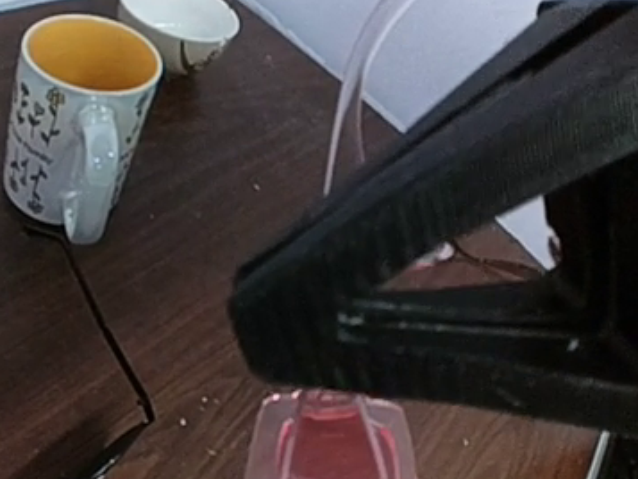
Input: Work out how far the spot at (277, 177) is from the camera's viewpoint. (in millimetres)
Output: 533 mm
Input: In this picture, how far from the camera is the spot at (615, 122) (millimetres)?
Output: 64 mm
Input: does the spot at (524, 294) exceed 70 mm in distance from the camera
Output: yes
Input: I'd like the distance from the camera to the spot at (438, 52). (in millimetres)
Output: 695 mm
